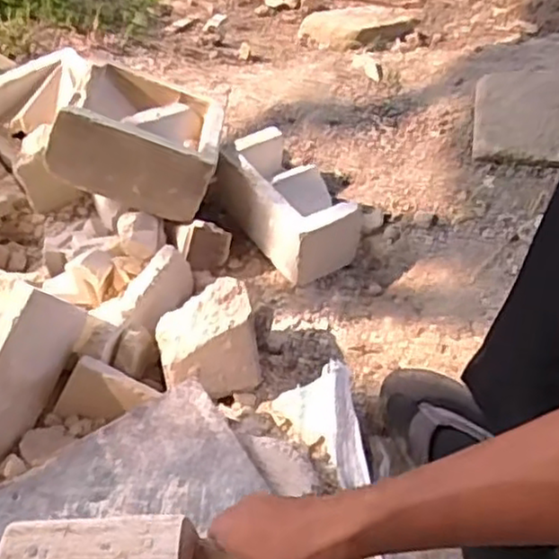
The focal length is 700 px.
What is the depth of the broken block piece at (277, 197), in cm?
95.1
